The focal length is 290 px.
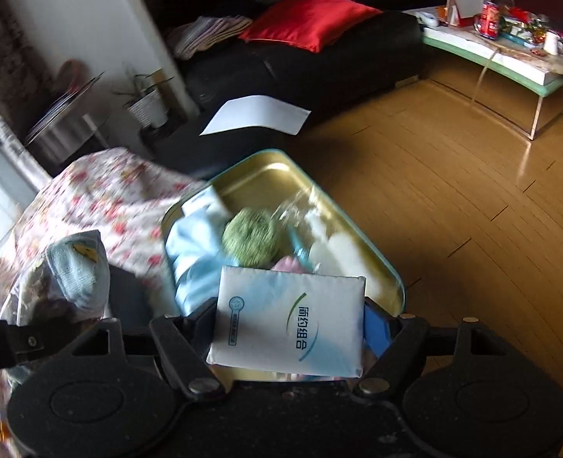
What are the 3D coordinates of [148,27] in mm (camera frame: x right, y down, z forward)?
(-519, -777, 837)

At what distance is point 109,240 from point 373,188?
692 millimetres

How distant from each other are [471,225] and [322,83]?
673 mm

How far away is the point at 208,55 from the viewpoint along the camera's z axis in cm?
100.6

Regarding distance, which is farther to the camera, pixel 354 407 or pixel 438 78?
pixel 438 78

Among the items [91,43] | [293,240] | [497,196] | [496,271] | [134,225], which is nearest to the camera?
[293,240]

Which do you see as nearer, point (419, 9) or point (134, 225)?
point (134, 225)

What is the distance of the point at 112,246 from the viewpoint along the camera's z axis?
39.7 cm

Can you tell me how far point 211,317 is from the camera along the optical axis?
4.49 inches

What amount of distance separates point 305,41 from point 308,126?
35.0cm

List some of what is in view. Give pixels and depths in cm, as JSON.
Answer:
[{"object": "white tissue pack", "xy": [289, 321], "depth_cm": 11.6}, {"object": "green fuzzy ball", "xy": [249, 236], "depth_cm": 29.3}, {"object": "pale blue cloth", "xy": [190, 255], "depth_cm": 31.1}]

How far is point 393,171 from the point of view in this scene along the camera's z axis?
83.5 cm

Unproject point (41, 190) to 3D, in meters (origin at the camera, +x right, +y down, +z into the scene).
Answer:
(-0.674, -0.108, 0.604)

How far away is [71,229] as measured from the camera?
1.526 ft

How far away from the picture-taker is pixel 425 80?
1116 mm

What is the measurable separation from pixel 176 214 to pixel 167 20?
1.879m

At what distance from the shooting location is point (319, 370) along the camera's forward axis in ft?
0.353

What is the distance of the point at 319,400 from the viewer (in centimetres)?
5.3
